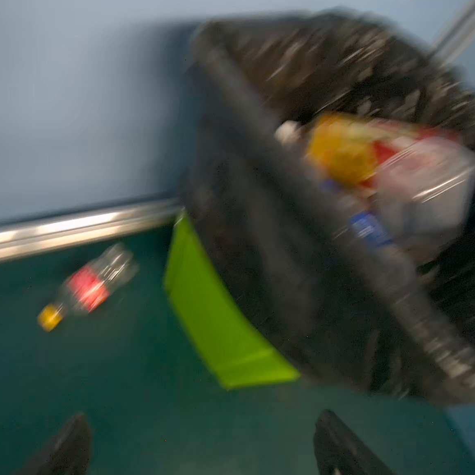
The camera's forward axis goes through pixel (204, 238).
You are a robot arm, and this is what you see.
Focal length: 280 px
I'm trying to figure out where the red label is compared to the tips of the gripper fingers. Can you give me x, y, z in centimetres? The axes follow the camera: x right, y down, z forward.
Answer: (-16.9, -0.2, 32.2)
If the camera's axes are x right, y down, z forward, what are the coordinates of the bottle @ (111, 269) relative to the camera, in centimetres?
Answer: (-14.1, 2.1, 43.0)
